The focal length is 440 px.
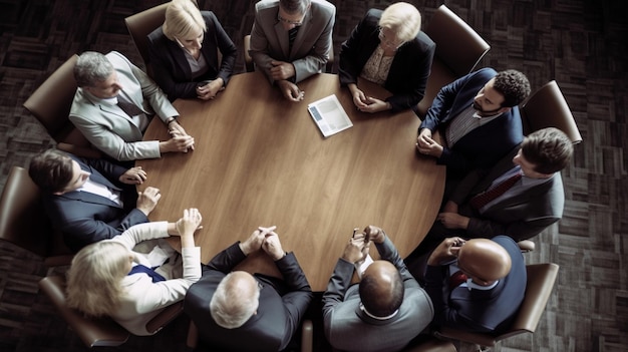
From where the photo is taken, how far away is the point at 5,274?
138 inches

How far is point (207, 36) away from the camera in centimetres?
300

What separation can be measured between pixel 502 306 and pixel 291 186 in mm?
1369

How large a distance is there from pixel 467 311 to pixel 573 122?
140cm

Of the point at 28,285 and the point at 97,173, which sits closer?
the point at 97,173

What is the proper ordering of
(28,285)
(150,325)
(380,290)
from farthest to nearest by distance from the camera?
1. (28,285)
2. (150,325)
3. (380,290)

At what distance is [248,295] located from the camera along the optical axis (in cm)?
215

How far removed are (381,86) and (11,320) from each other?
3.30m

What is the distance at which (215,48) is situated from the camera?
10.2ft

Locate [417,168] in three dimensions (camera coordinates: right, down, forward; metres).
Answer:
(0.66, -0.04, 2.81)

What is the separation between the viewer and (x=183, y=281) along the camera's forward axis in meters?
2.55

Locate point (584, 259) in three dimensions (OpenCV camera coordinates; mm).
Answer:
(2205, 679, 3596)

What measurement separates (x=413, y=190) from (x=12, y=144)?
350 cm

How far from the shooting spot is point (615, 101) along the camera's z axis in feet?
13.3

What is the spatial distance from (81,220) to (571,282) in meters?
3.59

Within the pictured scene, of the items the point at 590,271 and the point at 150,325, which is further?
the point at 590,271

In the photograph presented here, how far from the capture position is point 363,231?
2641 millimetres

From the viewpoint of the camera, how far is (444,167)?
9.29ft

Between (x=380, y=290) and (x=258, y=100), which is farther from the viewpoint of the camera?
(x=258, y=100)

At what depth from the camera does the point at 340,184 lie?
2750mm

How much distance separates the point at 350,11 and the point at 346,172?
2288 mm

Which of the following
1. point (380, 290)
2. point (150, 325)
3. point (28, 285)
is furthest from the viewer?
point (28, 285)

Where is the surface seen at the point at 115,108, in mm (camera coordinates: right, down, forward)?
(-1257, -426, 2797)
